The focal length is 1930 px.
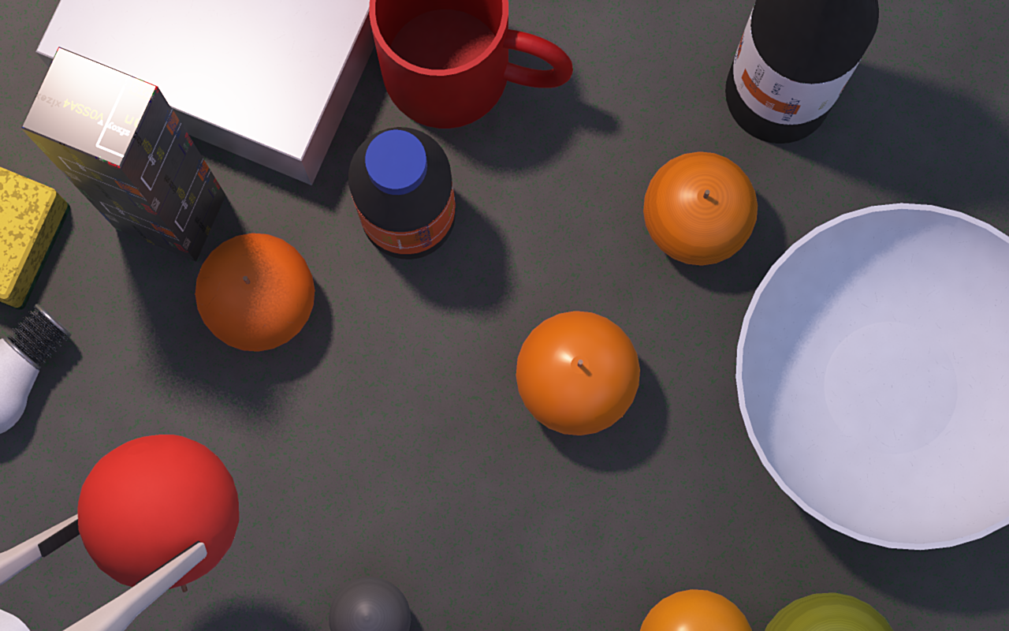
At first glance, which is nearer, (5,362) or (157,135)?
(157,135)

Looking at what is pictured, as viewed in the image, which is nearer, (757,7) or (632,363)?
(757,7)

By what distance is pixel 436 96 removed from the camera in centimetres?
101.3

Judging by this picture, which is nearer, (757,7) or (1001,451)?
(757,7)

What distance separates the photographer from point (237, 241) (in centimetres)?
101.5

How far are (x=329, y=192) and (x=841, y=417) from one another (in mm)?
306

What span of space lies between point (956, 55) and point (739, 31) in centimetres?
12.3

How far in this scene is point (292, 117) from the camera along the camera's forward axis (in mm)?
1018

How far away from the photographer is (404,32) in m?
1.08

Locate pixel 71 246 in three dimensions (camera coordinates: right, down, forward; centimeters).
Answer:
(-23.9, -3.8, 106.4)

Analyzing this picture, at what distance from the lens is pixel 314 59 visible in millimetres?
1024

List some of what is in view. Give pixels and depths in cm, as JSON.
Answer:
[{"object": "box", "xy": [125, 152], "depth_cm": 85.6}, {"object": "bowl", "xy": [885, 375], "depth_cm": 104.6}]

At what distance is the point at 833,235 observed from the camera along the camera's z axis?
1.02 metres

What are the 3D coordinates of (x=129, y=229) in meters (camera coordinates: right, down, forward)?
(-0.203, -0.047, 1.041)

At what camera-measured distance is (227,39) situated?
1026 mm

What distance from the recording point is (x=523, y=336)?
3.460 ft

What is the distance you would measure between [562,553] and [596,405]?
9.2 cm

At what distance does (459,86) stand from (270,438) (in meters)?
0.22
